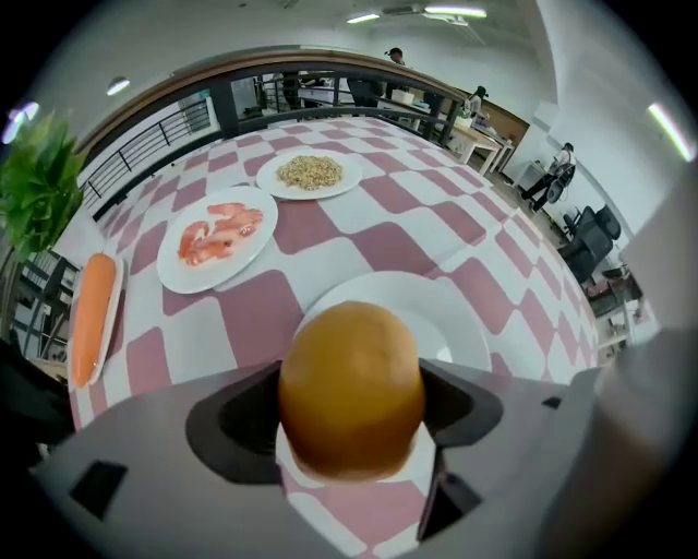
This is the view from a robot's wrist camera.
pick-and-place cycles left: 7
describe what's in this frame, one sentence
A gripper holds a rounded orange-brown item over a checkered tablecloth set with white plates of food, with a potted plant on the left and people in a workspace behind.
Work out how far the spot at pixel (384,240) is from the camera's viewpoint. Roughly is fine.
7 inches, roughly.
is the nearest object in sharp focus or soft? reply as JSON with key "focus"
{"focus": "soft"}
Please tell me the depth of the spot at pixel (304,216) as seen from the camera. Roughly is fine.
That's 7 inches.
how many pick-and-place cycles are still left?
There are 7 cycles left.
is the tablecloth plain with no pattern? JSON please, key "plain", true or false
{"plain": false}
